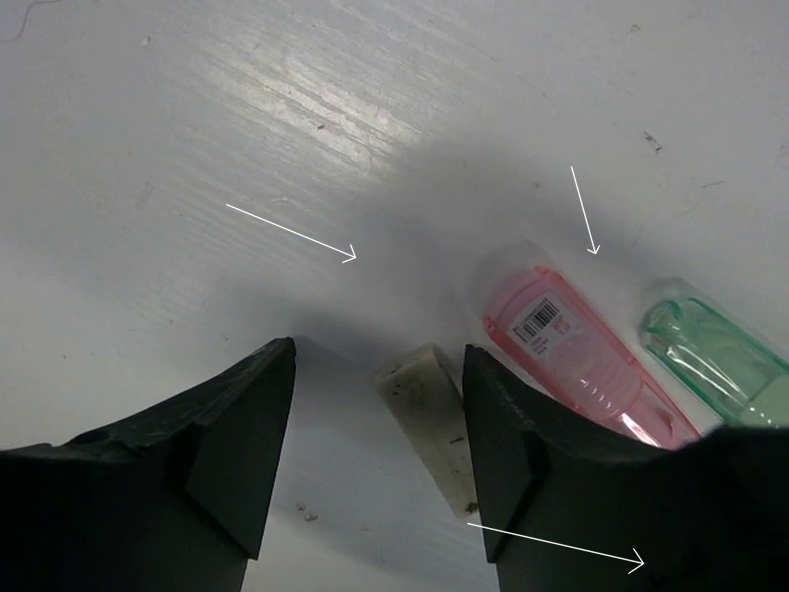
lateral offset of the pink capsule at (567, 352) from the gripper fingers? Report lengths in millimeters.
right: 55 mm

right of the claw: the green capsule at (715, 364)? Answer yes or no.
yes

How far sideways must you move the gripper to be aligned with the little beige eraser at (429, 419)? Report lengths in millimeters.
right: 17 mm

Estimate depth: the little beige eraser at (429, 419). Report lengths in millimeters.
approx. 145 mm

